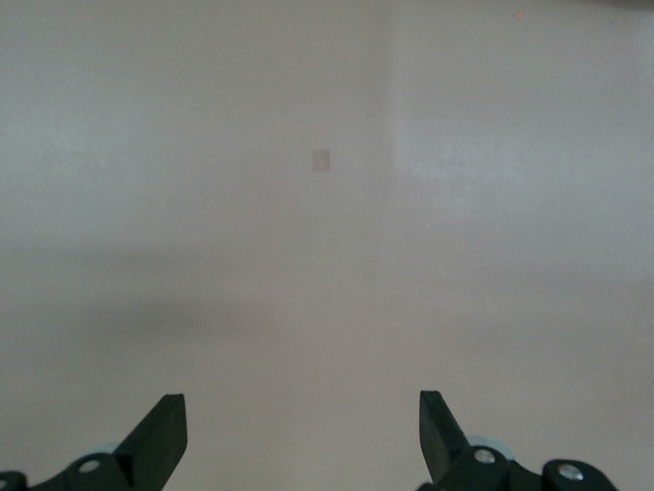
[request] Given 8.6in, is the spot at (148, 173) nearer the camera than that? (Y/N)
[reply] N.
[request] How much distance separates the camera from the spot at (366, 230)? I need it in inches.
[reply] 22in.
[request] How far does the spot at (176, 60) lie from the point of view of this shot? I need it in inches.
[reply] 21in.
[request] What's the straight distance from the spot at (624, 125) over to the spot at (148, 173)? I need it in inches.
[reply] 27in.
[request] How far away from the viewer does the spot at (624, 125) sit? I need it in inches.
[reply] 23in.
[request] Estimate the distance from the camera to the spot at (629, 302). I need it in inches.
[reply] 24in.
